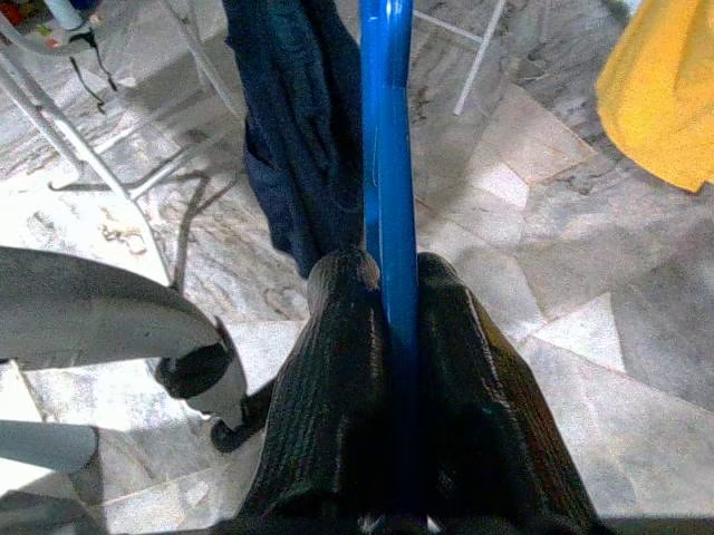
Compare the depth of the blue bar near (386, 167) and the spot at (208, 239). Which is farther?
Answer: The spot at (208, 239)
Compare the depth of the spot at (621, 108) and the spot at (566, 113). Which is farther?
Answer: The spot at (566, 113)
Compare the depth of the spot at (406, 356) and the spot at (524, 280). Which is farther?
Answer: The spot at (524, 280)
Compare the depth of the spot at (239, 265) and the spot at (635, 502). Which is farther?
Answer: The spot at (239, 265)
